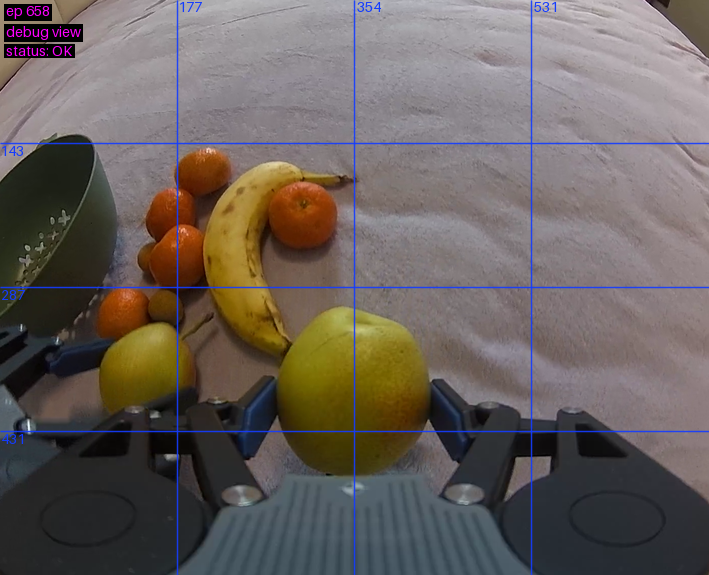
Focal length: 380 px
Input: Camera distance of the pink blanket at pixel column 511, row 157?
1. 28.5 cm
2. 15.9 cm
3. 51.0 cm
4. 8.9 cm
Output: 1
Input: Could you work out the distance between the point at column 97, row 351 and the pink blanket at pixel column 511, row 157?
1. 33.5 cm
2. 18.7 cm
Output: 1
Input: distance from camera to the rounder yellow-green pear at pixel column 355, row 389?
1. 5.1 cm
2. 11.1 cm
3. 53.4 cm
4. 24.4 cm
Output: 2
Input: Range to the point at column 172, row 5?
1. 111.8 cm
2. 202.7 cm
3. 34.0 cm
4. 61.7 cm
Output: 4
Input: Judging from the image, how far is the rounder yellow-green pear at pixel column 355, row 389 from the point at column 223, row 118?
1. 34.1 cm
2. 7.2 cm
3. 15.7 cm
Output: 1
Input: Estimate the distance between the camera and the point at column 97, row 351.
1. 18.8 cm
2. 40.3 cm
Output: 1
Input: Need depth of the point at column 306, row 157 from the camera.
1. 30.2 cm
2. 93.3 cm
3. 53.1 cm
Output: 1
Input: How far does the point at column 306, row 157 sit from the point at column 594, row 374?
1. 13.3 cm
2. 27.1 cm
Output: 2
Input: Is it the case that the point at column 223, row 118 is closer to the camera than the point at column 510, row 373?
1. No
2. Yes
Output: 1
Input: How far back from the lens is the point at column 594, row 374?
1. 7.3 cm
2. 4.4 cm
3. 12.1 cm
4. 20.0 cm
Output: 4
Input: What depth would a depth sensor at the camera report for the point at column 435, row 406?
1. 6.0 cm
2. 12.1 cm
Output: 2
